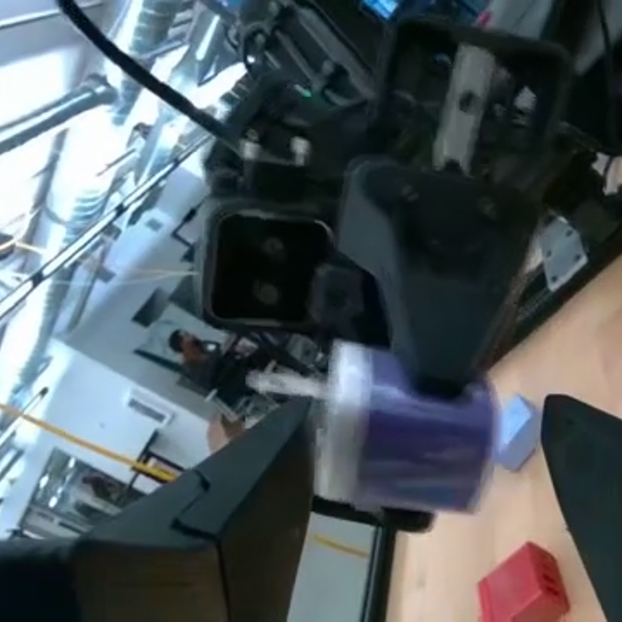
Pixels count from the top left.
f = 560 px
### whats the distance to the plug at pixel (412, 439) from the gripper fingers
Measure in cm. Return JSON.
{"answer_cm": 0.7}

